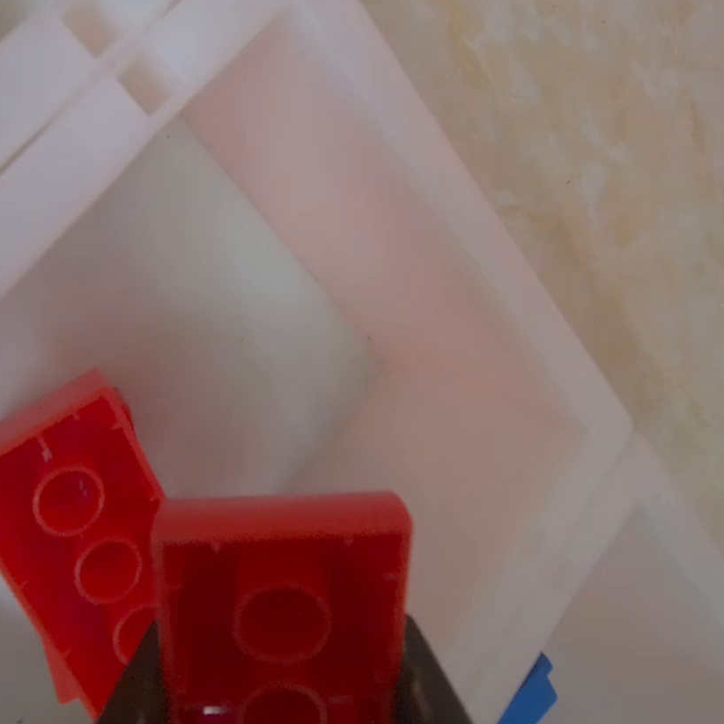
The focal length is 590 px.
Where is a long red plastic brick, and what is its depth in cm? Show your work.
Position in the image: (278, 572)
Endpoints: (166, 679), (396, 679)
Span in pixels = 396 - 166 = 230 px
Actual span ~ 2.9 cm
Depth = focal length * actual span / span in pixels = 590 * 2.9 / 230 = 7.4 cm
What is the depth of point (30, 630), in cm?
15.8
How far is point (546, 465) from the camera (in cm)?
12.3
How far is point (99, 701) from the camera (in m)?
0.129
